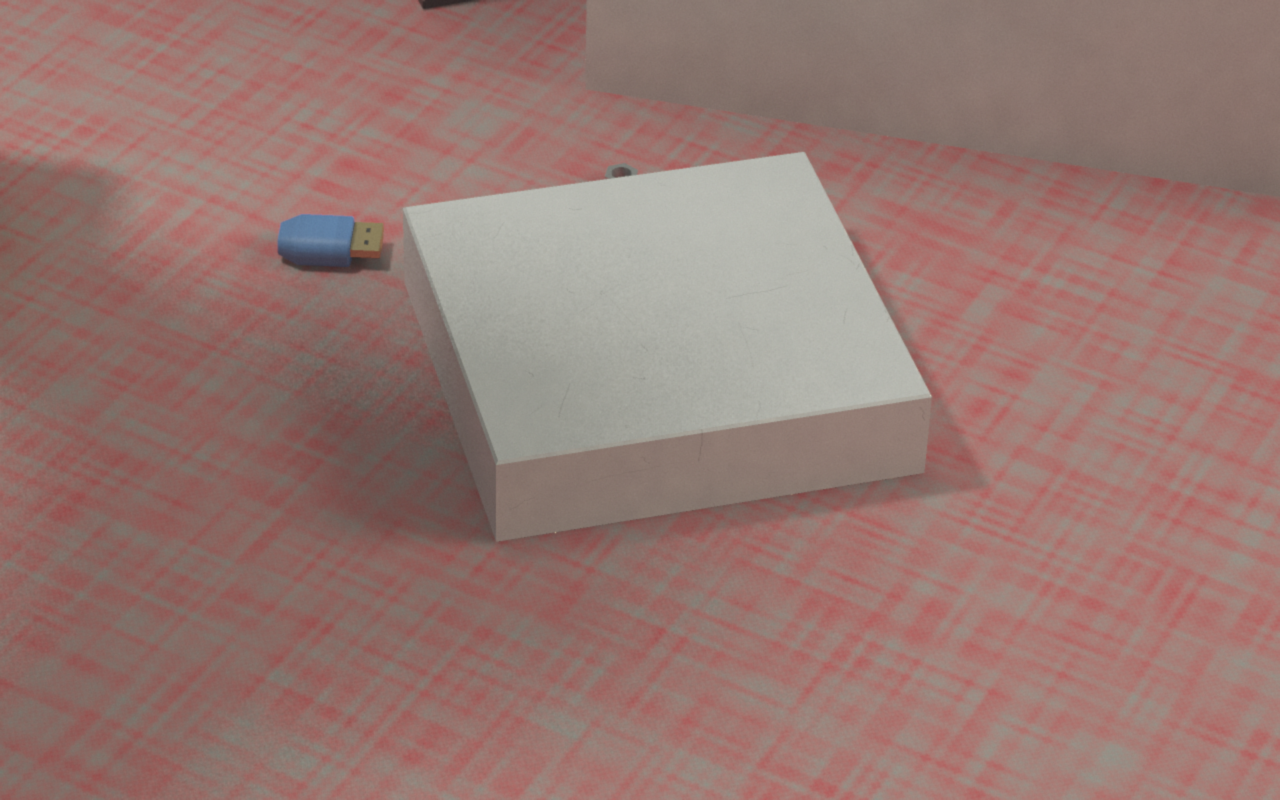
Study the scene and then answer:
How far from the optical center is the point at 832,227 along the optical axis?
1039 mm

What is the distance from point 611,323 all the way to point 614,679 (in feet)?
0.39

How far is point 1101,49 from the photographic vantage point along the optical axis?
1.09m

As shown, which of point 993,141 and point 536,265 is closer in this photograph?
point 536,265

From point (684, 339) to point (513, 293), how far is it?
53 millimetres

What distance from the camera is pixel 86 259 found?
1.07 m

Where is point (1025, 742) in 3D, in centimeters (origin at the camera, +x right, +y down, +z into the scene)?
(10.0, 8.9, 91.8)

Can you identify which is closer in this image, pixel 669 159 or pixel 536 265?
pixel 536 265

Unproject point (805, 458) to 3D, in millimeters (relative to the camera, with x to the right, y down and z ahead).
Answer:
(46, 16, 983)

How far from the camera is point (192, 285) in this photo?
1.06 meters

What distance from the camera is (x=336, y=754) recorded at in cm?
90.9

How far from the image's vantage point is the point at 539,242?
40.56 inches

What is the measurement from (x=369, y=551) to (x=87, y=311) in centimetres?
13.7

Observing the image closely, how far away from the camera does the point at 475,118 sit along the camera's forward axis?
112.9 centimetres

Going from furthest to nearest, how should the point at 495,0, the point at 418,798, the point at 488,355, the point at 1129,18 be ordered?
the point at 495,0
the point at 1129,18
the point at 488,355
the point at 418,798

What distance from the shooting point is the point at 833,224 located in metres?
1.04

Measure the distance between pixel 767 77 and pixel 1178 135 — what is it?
131mm
